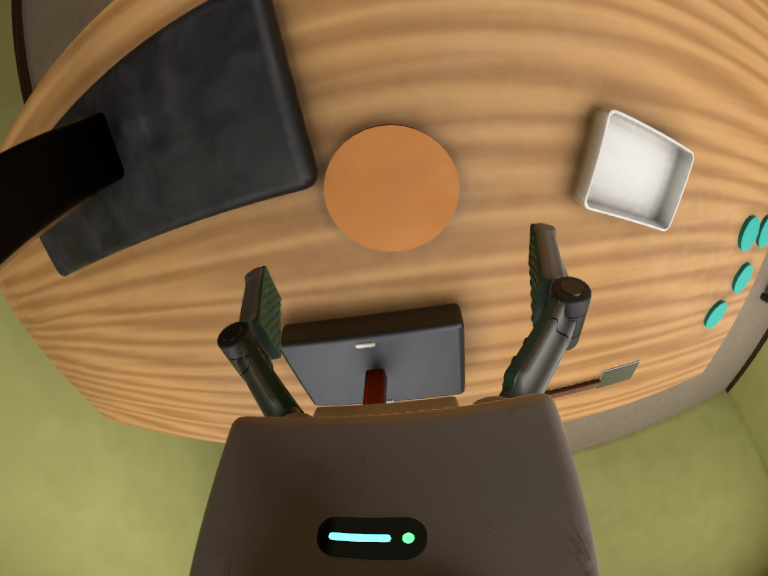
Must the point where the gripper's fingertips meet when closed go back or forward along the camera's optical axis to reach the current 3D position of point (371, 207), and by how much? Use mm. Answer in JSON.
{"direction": "forward", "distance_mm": 113}

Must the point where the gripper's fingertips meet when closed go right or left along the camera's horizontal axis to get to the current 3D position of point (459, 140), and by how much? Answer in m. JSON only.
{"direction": "right", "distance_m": 0.059}

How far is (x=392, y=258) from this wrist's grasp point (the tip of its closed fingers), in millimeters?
160

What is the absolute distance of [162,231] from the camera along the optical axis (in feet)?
0.887

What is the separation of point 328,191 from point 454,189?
0.364 feet

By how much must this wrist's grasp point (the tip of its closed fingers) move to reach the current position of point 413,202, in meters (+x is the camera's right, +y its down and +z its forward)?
(0.019, -0.063, 0.108)

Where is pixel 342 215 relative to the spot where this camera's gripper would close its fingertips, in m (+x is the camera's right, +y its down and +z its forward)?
(-0.045, -0.053, 0.118)

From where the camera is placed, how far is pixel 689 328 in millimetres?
375

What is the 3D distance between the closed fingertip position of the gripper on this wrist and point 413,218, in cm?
12.9

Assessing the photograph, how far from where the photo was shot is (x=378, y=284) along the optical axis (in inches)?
13.27

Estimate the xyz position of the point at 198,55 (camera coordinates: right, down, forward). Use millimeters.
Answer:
(-150, -188, 168)

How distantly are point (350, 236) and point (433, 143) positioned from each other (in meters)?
0.115

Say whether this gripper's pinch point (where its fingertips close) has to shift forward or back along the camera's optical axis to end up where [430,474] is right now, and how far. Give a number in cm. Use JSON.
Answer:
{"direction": "back", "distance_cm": 10.9}

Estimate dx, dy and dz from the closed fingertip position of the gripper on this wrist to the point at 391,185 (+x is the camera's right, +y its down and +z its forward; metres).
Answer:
(0.000, -0.075, 0.100)

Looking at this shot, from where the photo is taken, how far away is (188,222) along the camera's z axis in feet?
0.872

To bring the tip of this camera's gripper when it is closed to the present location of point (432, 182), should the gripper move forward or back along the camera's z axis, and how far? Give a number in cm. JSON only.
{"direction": "forward", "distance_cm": 9.6}

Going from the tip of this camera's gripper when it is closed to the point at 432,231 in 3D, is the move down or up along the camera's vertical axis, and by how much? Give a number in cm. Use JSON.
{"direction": "up", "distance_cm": 3.9}

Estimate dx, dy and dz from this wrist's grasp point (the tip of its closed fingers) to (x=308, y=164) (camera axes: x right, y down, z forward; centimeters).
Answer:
(-6.9, -8.8, 7.8)

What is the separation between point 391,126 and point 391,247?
11.4 centimetres

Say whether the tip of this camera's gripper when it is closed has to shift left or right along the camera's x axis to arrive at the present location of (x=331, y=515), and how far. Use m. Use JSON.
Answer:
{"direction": "left", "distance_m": 0.016}
